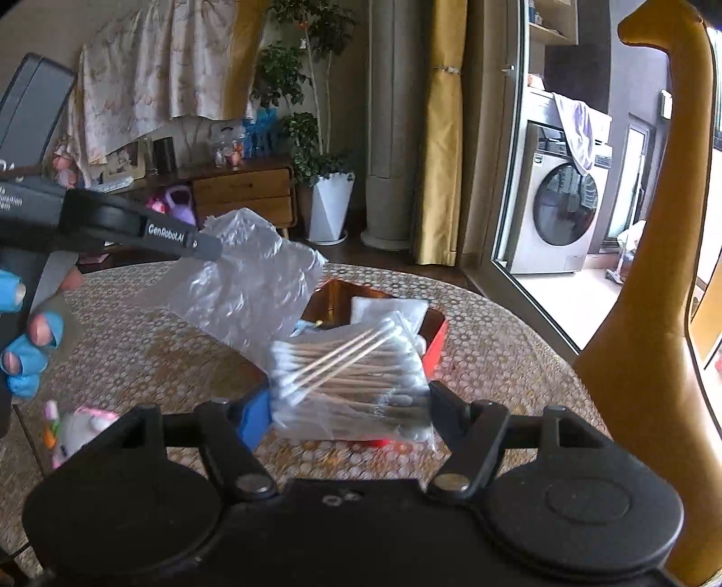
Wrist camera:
[request] Using depth, how far is the surface at (603,248) from the surface at (377,164)? Give it in meters. Format: JSON
[reply] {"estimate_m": 1.61}
[request] I'm trying to figure out if the surface at (105,422) or the surface at (414,198) is closer to the camera. Which? Format: JSON
[reply] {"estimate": "surface at (105,422)"}
[request] Measure how much further back the surface at (551,209) is relative to the surface at (608,357). Give it in meters. Format: JSON
[reply] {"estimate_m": 0.90}
[request] The surface at (551,209) to the surface at (608,357), how far? Give it in meters. Format: JSON
[reply] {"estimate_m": 1.18}
[request] How far apart are the surface at (105,422) and the surface at (621,237) in real space, point to point? Give it in meters. Format: JSON
[reply] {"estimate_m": 2.62}
[request] Estimate the distance between the camera and the surface at (377,164). Give it in meters. Format: JSON
[reply] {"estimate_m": 1.57}
